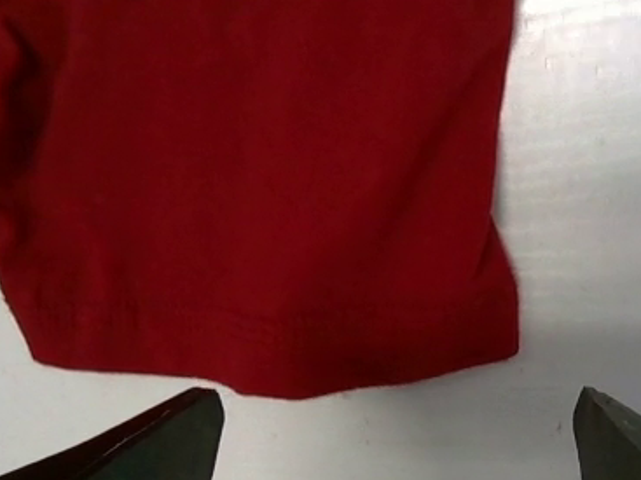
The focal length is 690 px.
To line up with the red cloth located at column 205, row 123, the gripper must shift left.
Moving straight along its axis, the tool tip reaches the level of the red cloth after 3.4 inches.
